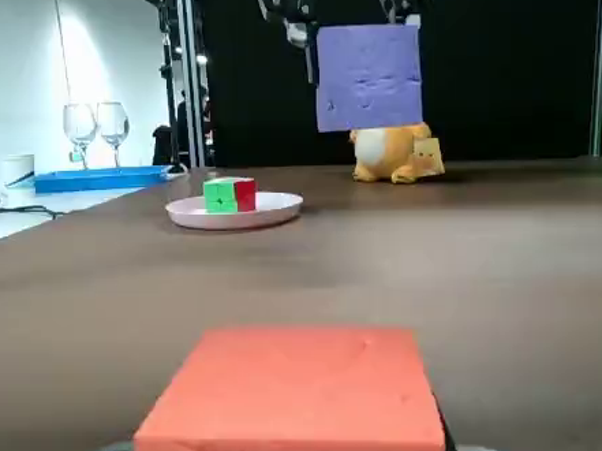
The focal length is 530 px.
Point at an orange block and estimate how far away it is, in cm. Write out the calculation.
Position in the image: (291, 442)
Opposite edges: (135, 443), (442, 443)
Apparent size = 442 - 135 = 307 px
Actual size ~ 5.9 cm
Distance from the camera = focal length * actual size / apparent size = 530 * 5.9 / 307 = 10.2 cm
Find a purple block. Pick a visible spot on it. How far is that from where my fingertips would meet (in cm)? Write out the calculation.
Where the fingertips would meet: at (310, 410), depth ~ 15.6 cm
Purple block: at (370, 63), depth ~ 38.1 cm
Forward = object depth - fingertip depth = 38.1 - 15.6 = 22.5 cm
Right of the fingertips ~ 3.2 cm
Down from the fingertips ~ -17.6 cm
Distance = sqrt(forward**2 + right**2 + down**2) = sqrt(22.5**2 + 3.2**2 + (-17.6)**2) = 28.7 cm
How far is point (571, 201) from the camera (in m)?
0.770
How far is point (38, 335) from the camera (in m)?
0.338
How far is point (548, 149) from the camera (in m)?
1.523
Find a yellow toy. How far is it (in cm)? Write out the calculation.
Position in the image: (400, 155)
Opposite edges: (357, 158), (439, 151)
Apparent size = sqrt((439 - 357)**2 + (158 - 151)**2) = 82 px
Actual size ~ 16.2 cm
Distance from the camera = focal length * actual size / apparent size = 530 * 16.2 / 82 = 104.7 cm
